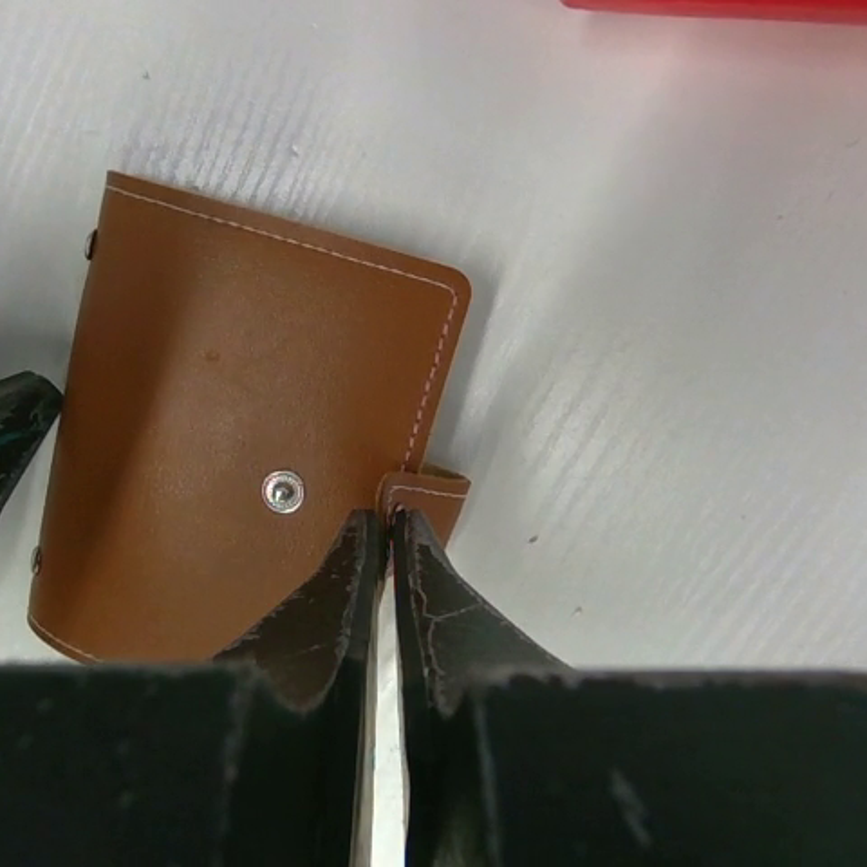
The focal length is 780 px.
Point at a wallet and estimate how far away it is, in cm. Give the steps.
Pixel: (266, 333)
Edges: (63, 410), (465, 479)
Apparent size = √((465 - 63)² + (479 - 410)²) = 408 px
Physical size ≈ 9.0 cm
Depth = focal length × physical size / apparent size = 780 × 9.0 / 408 = 17.2 cm
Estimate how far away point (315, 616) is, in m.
0.092
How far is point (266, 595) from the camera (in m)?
0.174
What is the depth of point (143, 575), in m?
0.175
